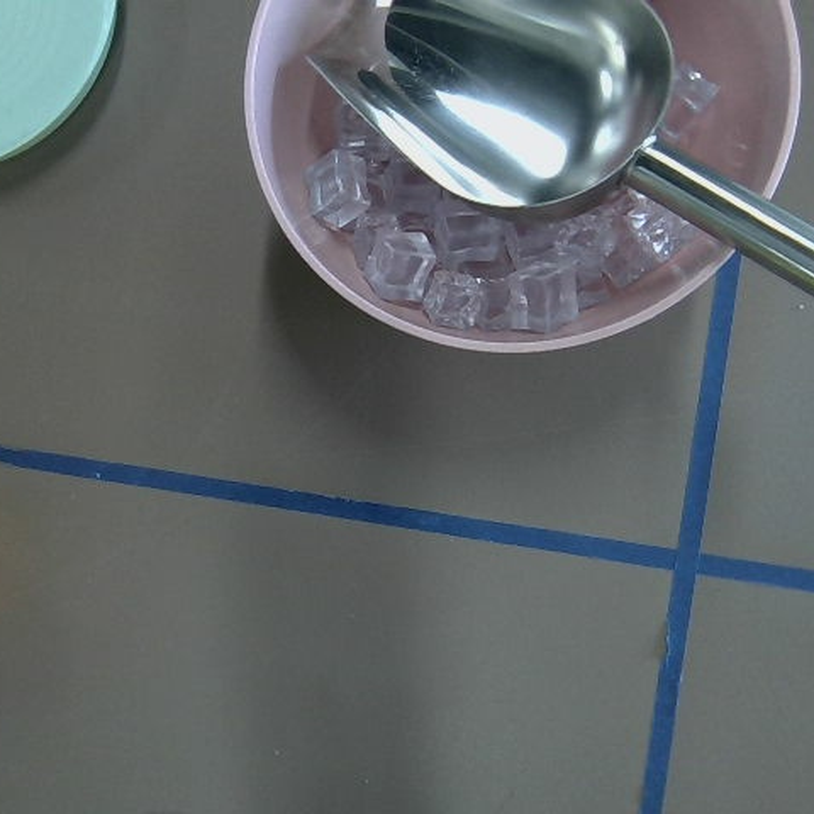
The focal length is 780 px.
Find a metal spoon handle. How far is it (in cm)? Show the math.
Location: (736, 216)
Endpoints: (751, 256), (779, 208)
Size in pixels = √((779 - 751)² + (256 - 208)²) = 56 px
Real size ≈ 1.8 cm
Distance from the camera = focal length × real size / size in pixels = 780 × 1.8 / 56 = 25.1 cm
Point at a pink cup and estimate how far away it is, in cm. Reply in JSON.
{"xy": [740, 43], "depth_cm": 30.9}
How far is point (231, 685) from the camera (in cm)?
38.9
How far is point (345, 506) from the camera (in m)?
0.39
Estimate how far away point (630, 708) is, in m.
0.37
